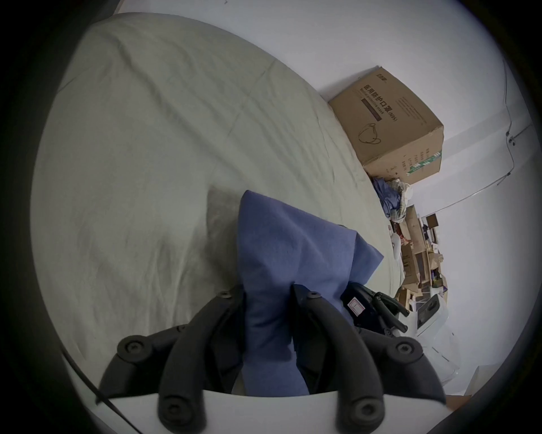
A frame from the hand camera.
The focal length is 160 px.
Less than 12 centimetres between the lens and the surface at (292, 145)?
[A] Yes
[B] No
[B]
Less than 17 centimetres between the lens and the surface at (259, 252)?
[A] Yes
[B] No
[A]
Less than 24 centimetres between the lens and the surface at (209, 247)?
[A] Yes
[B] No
[A]
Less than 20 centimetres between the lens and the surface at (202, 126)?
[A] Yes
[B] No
[A]
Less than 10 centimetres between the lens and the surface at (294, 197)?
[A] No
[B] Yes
[A]
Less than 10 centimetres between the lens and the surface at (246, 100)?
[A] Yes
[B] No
[B]
